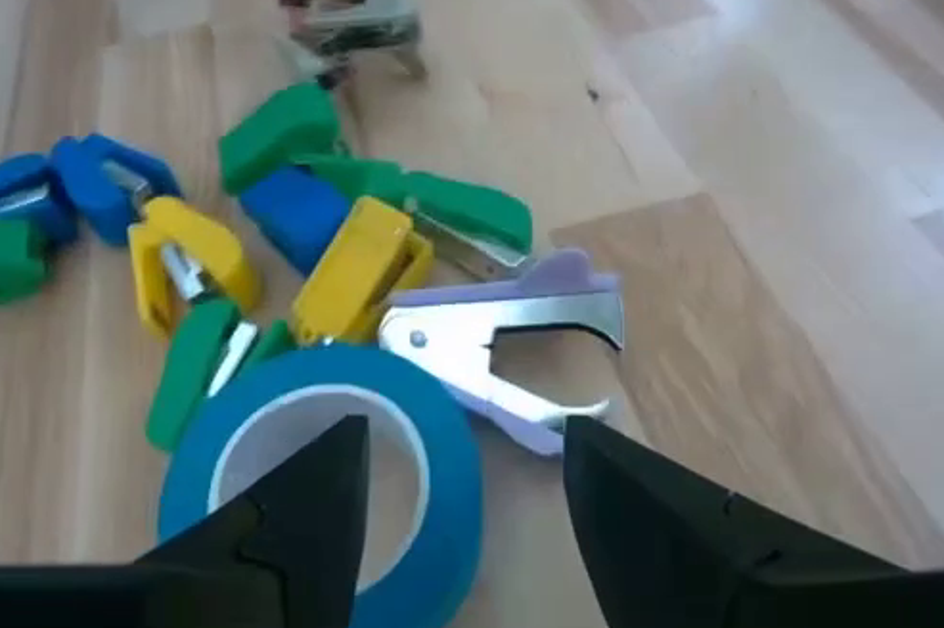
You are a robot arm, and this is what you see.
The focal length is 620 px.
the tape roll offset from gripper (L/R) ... left: 3 cm
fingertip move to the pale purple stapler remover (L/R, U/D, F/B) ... left: 0 cm, up: 1 cm and forward: 4 cm
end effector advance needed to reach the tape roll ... 2 cm
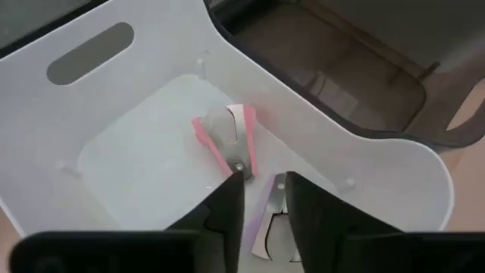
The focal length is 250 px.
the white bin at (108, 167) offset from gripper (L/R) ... left: 11 cm
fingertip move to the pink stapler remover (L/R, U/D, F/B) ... left: 2 cm, up: 0 cm and forward: 7 cm
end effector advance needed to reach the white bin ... 6 cm
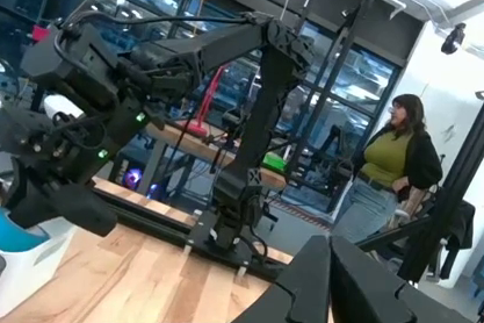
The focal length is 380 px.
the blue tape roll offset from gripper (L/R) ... left: 31 cm
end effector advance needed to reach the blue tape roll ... 25 cm
